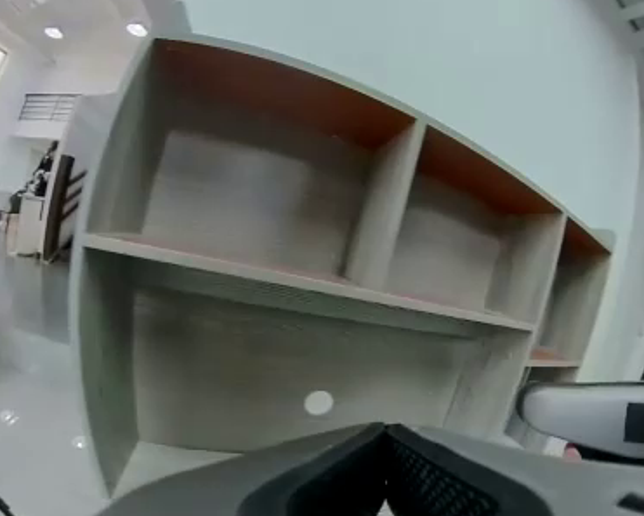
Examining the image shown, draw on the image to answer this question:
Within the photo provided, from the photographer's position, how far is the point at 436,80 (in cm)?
40.3

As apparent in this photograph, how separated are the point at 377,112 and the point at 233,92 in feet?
0.62

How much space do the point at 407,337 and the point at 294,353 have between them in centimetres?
20.1

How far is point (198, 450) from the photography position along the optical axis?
1.235 feet

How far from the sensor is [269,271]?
10.26 inches

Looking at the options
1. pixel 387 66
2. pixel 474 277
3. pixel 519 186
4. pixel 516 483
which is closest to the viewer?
pixel 516 483

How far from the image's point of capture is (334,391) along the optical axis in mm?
422

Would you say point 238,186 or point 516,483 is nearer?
point 516,483

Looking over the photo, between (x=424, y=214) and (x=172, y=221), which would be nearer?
(x=172, y=221)

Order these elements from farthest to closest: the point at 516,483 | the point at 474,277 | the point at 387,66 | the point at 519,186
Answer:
the point at 474,277 → the point at 387,66 → the point at 519,186 → the point at 516,483

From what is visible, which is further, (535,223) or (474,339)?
(474,339)

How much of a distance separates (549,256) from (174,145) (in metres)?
0.61

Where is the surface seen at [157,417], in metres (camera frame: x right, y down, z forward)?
(-0.285, 0.248, 0.365)

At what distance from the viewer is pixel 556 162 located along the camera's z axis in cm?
47.3

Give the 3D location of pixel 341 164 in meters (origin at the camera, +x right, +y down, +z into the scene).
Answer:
(0.026, -0.145, 0.400)

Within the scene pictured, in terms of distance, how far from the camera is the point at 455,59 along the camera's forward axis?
0.41 meters

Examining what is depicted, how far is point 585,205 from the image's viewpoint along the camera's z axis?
19.99 inches

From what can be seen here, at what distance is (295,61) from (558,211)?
17.62 inches

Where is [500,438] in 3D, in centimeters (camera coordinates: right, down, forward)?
(45.9, 47.9, 48.4)

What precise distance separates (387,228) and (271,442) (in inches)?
16.34

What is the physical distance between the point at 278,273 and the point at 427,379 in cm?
38.8

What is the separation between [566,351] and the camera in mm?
423

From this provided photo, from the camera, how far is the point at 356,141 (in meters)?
0.39
